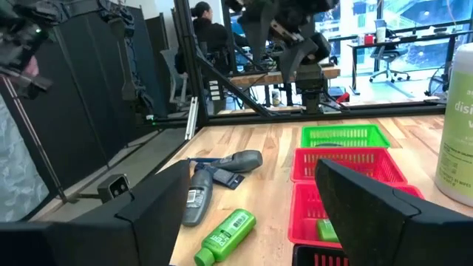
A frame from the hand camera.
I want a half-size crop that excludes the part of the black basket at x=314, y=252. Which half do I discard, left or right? right
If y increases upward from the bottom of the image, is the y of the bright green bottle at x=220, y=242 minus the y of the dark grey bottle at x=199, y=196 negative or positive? negative
